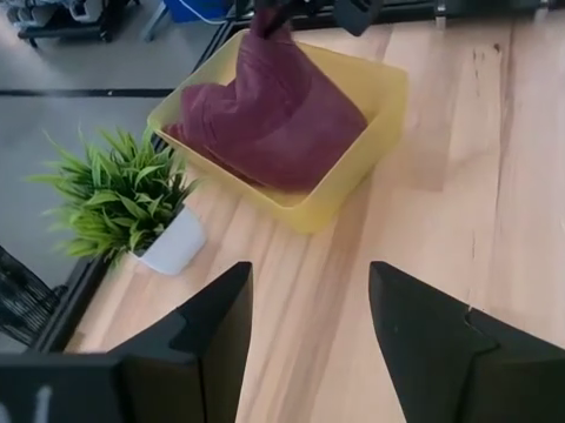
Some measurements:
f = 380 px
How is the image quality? Slightly blurry, evenly lit
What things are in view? Yellow bin, maroon fabric item, potted plant, wooden table, black gripper fingers
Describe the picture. Black gripper fingers point over a wooden table holding a yellow bin with a maroon fabric item in it and a potted plant beside it.
what is distance of pixel (498, 27) to the camera 18.2 inches.
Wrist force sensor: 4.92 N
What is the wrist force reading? 4.92 N
